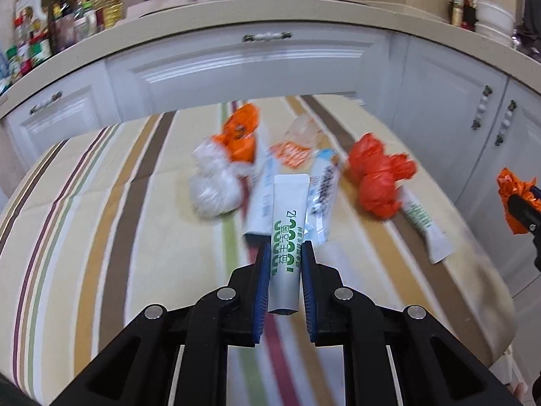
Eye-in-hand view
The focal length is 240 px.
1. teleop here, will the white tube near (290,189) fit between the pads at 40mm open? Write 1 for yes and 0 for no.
1
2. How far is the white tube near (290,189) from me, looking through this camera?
I'd say 0.14m.
